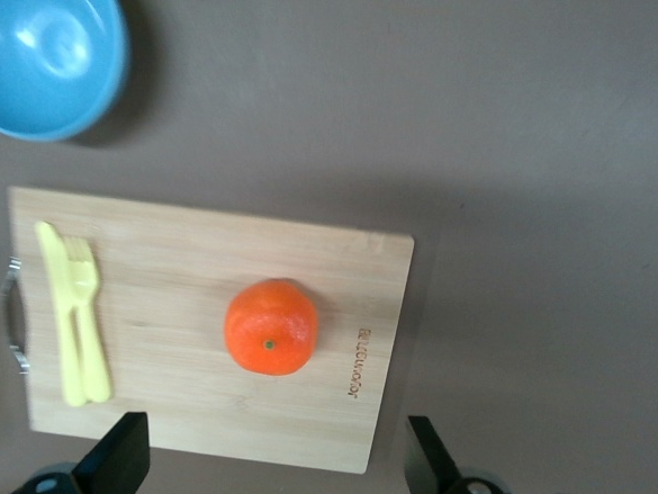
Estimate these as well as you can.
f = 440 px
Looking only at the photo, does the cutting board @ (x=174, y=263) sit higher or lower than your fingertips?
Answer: Higher
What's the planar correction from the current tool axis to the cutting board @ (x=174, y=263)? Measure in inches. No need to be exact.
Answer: Left: 4 inches / up: 2 inches
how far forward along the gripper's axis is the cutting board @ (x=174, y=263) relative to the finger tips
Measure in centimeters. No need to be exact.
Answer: Around 20 centimeters
